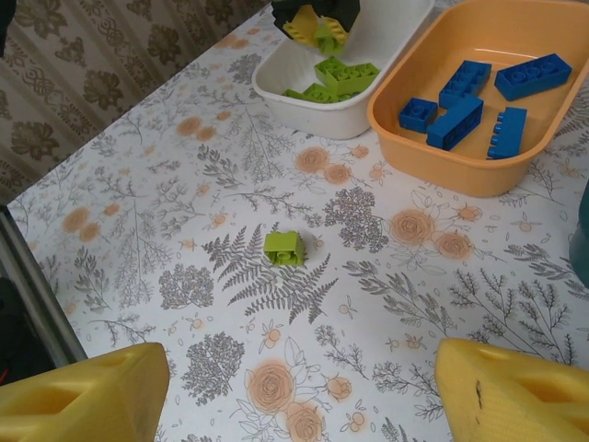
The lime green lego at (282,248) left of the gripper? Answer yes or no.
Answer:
yes
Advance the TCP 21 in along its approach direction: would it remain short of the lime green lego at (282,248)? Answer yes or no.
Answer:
no
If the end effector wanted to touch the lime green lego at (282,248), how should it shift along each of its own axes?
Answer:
0.5 in to the left; 3.7 in down; 8.8 in forward
